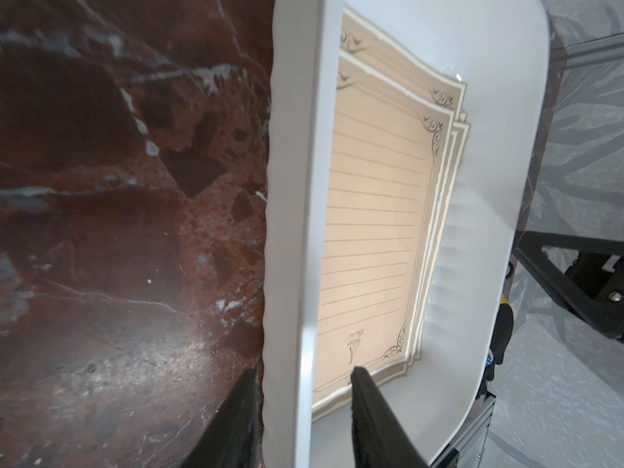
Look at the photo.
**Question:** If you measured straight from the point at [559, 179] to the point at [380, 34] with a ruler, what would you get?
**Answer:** 0.618 m

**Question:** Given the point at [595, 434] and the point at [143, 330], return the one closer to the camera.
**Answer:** the point at [143, 330]

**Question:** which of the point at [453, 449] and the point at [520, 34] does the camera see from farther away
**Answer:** the point at [453, 449]

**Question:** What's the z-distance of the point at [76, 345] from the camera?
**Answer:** 0.118 m

